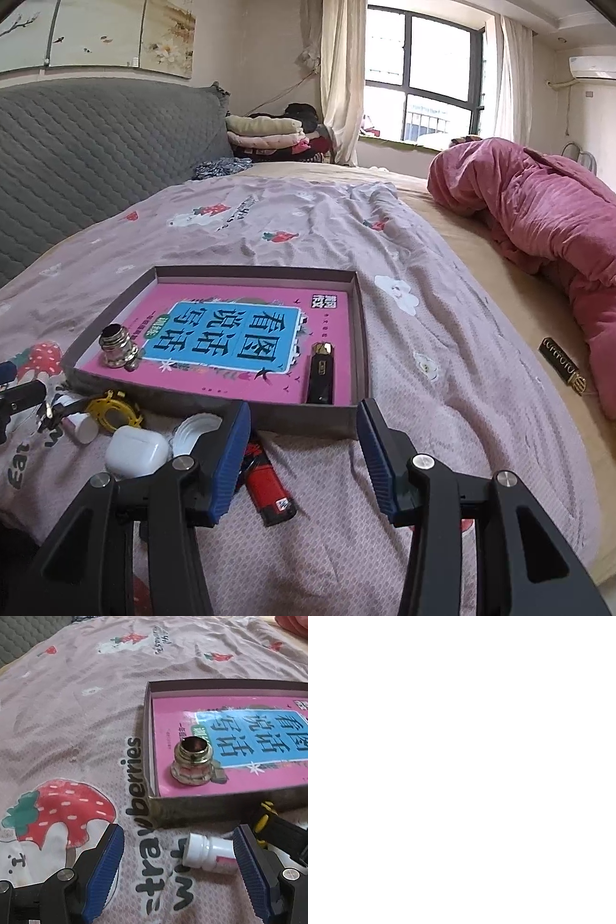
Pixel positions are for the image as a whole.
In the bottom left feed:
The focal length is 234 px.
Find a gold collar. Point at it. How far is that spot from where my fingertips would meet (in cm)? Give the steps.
Where the fingertips would meet: pixel (180, 829), depth ≈ 13.1 cm
Gold collar: pixel (194, 761), depth ≈ 21.2 cm
Forward = object depth - fingertip depth = 21.2 - 13.1 = 8.1 cm
Right of the fingertips ≈ 1.3 cm
Down from the fingertips ≈ -4.1 cm
Straight-line distance = √(forward² + right² + down²) = √(8.1² + 1.3² + (-4.1)²) = 9.2 cm
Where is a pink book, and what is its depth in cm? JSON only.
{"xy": [245, 736], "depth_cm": 28.3}
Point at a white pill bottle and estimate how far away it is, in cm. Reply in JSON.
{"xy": [207, 851], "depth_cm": 15.8}
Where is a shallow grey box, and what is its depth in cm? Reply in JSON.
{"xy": [203, 808], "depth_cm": 18.7}
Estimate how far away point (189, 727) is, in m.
0.297
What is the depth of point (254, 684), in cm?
35.8
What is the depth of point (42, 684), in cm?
39.3
